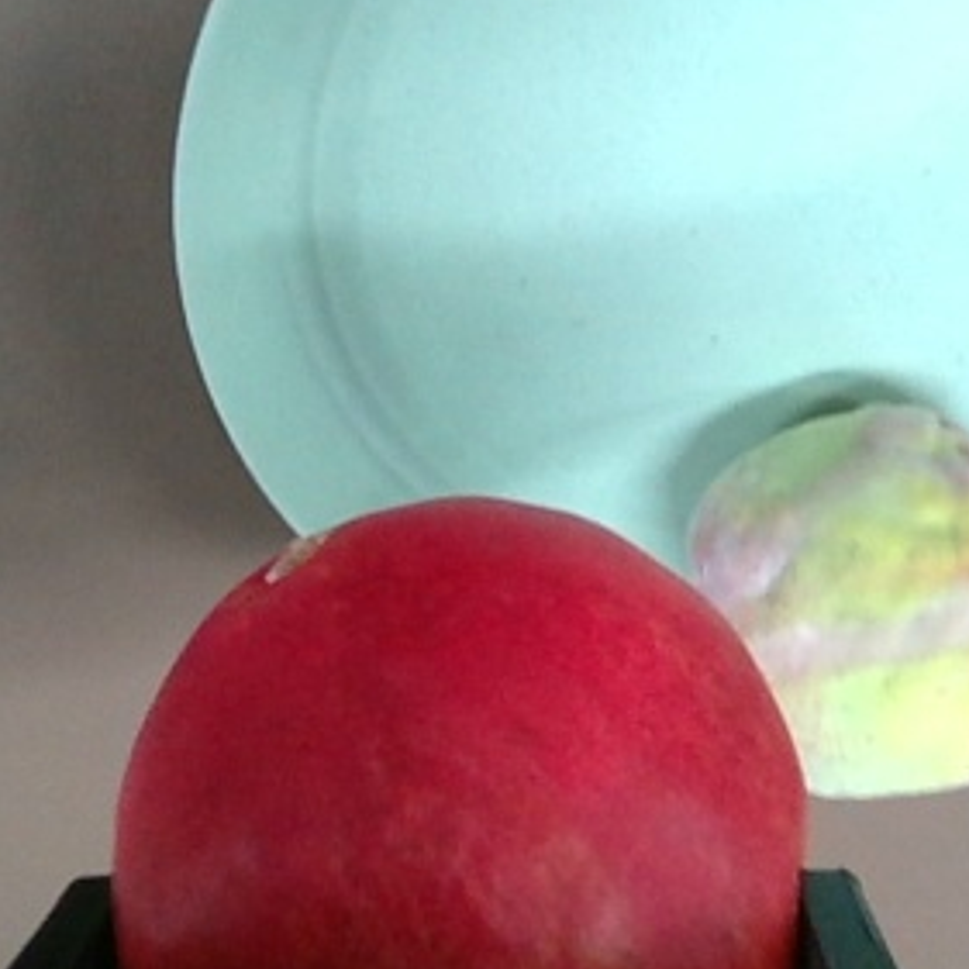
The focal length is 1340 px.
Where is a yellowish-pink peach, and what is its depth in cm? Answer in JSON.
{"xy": [863, 598], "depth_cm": 23.8}
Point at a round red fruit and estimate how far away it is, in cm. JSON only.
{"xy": [460, 860], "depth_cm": 11.0}
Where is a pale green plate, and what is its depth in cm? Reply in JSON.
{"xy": [822, 122], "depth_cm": 24.7}
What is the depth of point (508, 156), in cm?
24.9
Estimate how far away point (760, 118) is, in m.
0.247
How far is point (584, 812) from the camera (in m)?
0.113
